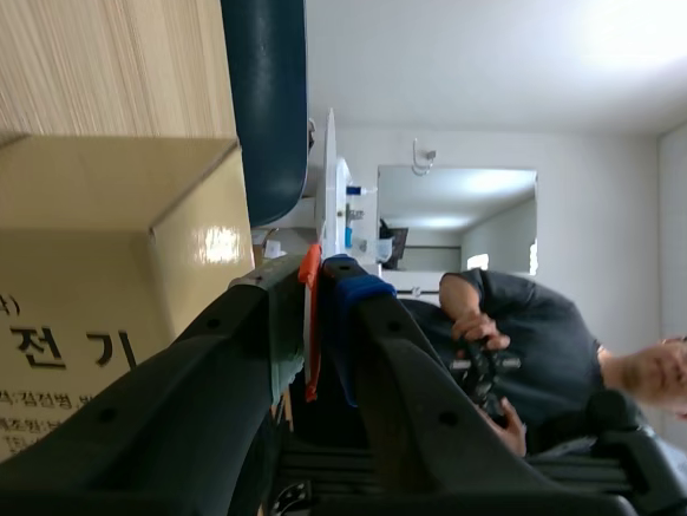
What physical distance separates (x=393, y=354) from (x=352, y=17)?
6.256ft

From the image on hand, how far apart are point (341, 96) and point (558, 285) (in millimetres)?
1591

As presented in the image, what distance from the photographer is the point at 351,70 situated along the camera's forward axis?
212.3 centimetres

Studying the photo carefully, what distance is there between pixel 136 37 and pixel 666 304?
2.884 m

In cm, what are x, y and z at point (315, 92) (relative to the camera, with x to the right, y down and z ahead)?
(-13.9, -83.6, 234.6)

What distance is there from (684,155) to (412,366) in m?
2.964

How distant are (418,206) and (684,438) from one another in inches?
74.97

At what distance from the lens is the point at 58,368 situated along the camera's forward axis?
0.168 meters

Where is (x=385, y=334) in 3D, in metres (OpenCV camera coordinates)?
(0.008, 0.014, 0.085)

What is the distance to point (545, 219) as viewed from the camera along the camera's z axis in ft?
8.538

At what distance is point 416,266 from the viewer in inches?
119.19

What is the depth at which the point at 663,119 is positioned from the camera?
237.2 cm

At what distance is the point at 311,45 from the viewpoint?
6.396 ft

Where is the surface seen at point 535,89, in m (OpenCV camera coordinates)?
(0.918, -0.808, 2.168)

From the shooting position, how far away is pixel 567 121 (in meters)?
2.467

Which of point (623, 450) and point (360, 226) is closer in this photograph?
point (623, 450)

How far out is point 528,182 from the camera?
2675mm

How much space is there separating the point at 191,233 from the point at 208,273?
2.2 cm

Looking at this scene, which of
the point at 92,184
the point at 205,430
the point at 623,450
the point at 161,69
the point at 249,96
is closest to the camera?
the point at 205,430

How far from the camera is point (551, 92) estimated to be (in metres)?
2.183

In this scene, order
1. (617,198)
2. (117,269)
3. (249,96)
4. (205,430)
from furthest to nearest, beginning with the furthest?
(617,198) → (249,96) → (117,269) → (205,430)

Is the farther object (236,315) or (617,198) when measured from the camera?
(617,198)

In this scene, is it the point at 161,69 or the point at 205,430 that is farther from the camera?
the point at 161,69
